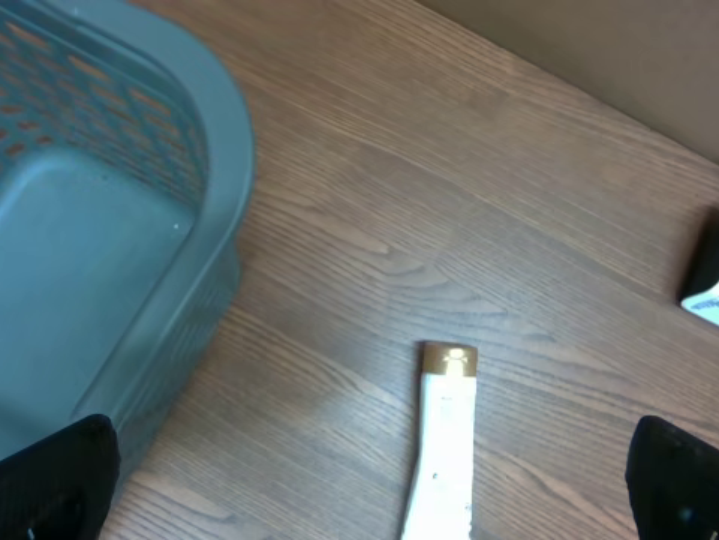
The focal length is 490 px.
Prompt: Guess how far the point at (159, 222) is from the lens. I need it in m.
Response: 0.451 metres

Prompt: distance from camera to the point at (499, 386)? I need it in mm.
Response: 462 millimetres

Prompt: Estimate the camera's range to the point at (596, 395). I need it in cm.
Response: 46.6 centimetres

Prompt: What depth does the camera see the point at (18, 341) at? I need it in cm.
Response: 43.1 centimetres

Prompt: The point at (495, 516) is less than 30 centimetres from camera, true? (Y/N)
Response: N

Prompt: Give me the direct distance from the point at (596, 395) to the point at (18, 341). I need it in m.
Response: 0.537 metres

